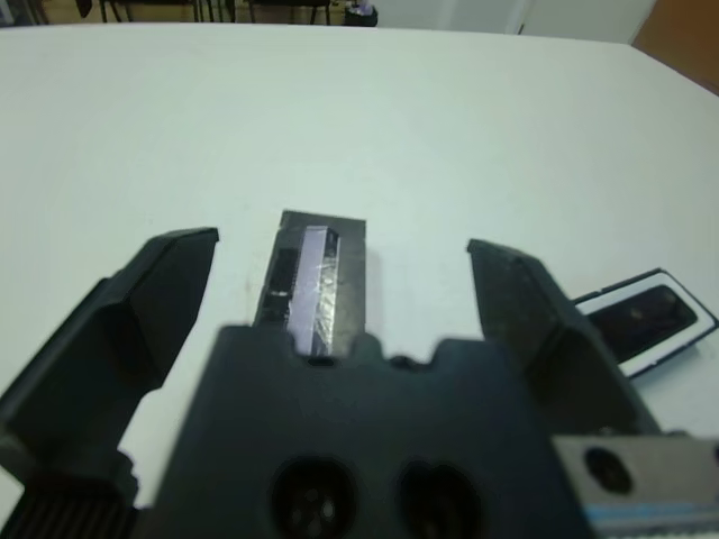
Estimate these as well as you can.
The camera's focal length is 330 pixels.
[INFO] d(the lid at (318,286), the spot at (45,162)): 23.6 cm
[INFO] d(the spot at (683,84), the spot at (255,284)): 86.2 cm
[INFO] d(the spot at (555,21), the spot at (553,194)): 268.7 cm
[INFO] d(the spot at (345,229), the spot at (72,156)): 22.1 cm
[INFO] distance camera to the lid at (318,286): 17.5 cm
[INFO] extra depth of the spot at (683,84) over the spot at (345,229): 37.7 cm
